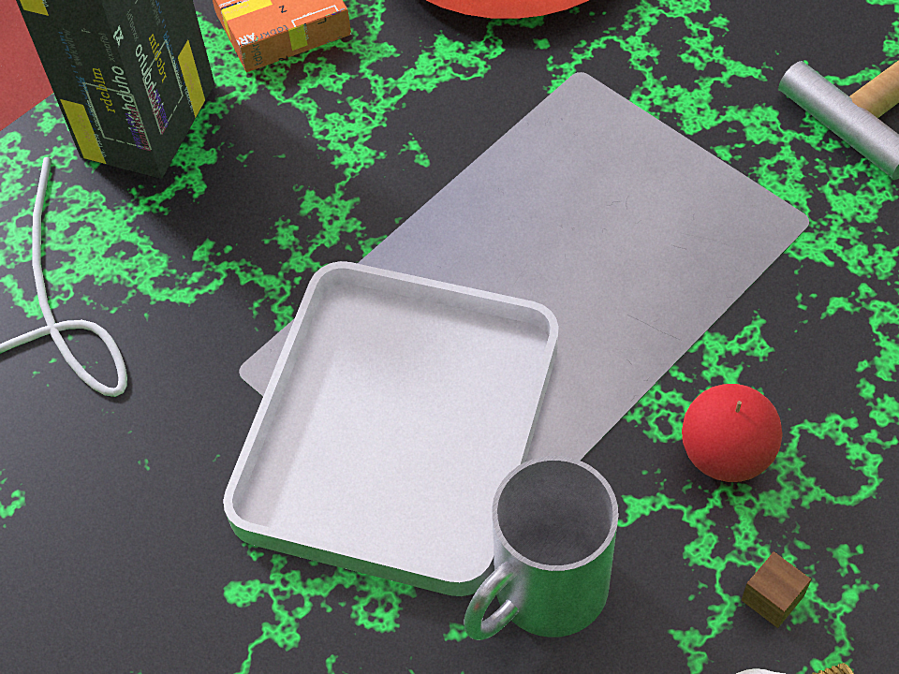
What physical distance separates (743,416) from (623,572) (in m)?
0.120

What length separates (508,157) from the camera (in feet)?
3.487

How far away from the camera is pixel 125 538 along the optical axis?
3.008ft

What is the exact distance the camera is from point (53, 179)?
3.518ft

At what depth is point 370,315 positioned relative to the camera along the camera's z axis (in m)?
0.992

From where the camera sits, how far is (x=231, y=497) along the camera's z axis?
90.3 centimetres

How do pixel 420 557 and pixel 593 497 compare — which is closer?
pixel 593 497

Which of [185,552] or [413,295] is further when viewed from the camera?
[413,295]

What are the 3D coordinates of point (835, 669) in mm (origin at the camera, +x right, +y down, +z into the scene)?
(218, 188, 821)

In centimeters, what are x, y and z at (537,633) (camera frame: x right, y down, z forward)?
(5.3, 17.7, 86.9)

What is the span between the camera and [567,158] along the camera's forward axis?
106.0 centimetres

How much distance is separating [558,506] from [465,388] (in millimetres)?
124

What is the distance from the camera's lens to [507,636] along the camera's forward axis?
0.872m

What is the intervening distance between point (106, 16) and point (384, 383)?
0.295 metres

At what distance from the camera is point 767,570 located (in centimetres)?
85.8

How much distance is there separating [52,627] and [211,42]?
1.579ft

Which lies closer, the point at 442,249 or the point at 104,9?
the point at 104,9
